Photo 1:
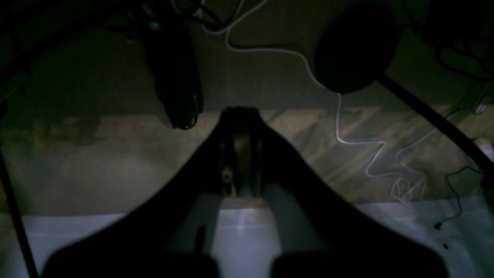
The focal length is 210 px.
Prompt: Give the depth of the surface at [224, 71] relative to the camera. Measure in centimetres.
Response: 49.9 cm

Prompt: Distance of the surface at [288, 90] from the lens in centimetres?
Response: 54.2 cm

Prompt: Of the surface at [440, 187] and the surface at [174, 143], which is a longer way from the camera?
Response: the surface at [440, 187]

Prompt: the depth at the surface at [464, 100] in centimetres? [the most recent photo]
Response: 60.2 cm

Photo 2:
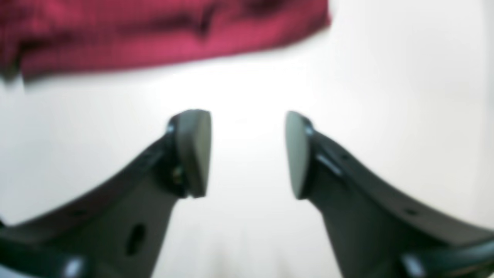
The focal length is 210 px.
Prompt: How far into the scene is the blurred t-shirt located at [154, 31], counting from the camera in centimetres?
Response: 23.1 cm

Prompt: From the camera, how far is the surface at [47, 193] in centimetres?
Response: 18.6 cm

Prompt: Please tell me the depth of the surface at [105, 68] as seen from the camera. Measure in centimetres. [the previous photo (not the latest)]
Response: 46.5 cm

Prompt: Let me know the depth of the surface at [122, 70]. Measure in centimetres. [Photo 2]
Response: 21.9 cm

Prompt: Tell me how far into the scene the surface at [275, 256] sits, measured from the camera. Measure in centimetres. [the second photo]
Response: 20.3 cm

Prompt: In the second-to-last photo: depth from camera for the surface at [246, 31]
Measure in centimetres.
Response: 45.1 cm

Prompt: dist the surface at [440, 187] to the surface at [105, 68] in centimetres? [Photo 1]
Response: 119.5 cm

